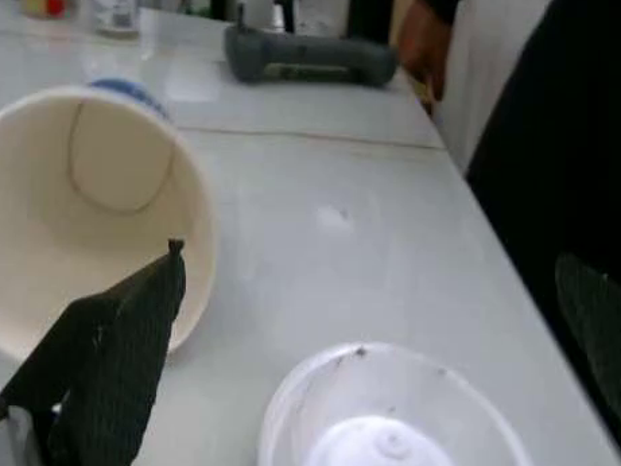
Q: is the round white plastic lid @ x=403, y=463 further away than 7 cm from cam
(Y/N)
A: Y
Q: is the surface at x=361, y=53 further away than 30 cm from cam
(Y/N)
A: Y
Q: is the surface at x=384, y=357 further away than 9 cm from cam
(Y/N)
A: Y
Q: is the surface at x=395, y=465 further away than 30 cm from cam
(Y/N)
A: N
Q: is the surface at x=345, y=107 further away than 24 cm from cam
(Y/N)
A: Y
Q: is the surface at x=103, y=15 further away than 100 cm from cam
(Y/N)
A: N
